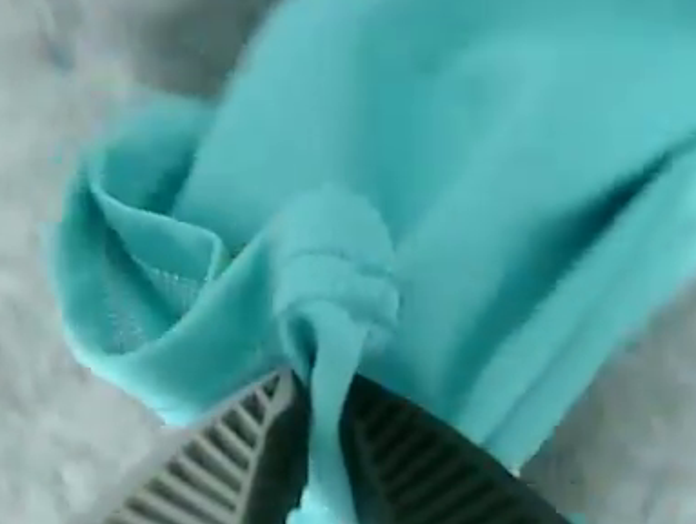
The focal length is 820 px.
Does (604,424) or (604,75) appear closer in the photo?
(604,75)

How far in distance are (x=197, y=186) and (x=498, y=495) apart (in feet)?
0.286

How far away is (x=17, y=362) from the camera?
0.726ft

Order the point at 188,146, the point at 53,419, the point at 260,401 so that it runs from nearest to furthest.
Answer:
the point at 260,401 < the point at 188,146 < the point at 53,419

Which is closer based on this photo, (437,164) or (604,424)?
(437,164)

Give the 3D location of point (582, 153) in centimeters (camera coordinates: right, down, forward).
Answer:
(4.6, -2.1, 16.2)

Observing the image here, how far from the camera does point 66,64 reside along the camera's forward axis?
0.184 m

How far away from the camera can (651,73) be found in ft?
0.524

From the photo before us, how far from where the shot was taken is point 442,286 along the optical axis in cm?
16.7

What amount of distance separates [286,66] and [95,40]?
2.05 inches

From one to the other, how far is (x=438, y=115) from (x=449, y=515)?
86 mm

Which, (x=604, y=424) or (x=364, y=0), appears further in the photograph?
(x=604, y=424)

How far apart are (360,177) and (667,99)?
62mm

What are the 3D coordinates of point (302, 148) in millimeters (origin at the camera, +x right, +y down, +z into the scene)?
(-9, -22, 157)

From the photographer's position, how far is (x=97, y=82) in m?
0.186

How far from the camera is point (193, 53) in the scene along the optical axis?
18.2cm

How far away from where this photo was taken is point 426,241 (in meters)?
0.164

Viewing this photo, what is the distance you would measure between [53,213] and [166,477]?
0.116 m

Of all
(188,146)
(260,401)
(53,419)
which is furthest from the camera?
(53,419)

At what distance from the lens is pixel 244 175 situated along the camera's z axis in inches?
6.30

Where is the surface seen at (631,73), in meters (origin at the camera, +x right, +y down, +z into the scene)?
(0.055, -0.037, 0.160)

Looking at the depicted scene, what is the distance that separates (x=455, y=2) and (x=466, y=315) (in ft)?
0.204

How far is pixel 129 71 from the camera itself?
0.606 feet
